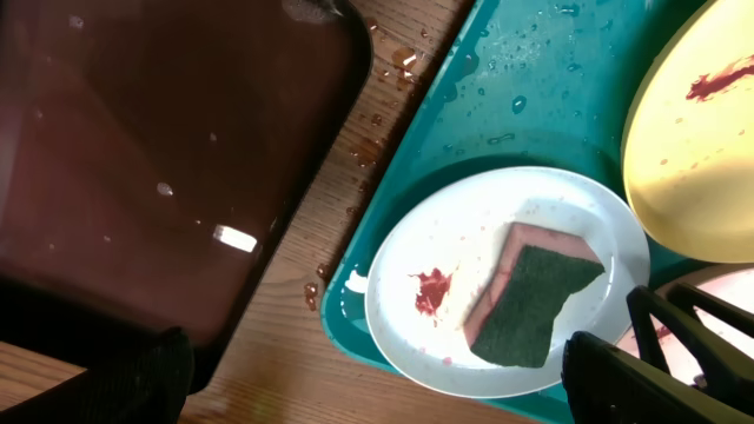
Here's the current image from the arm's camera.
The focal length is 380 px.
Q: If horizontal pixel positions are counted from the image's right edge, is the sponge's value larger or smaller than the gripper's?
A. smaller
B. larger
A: A.
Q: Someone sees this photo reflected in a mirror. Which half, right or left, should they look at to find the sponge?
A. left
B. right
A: A.
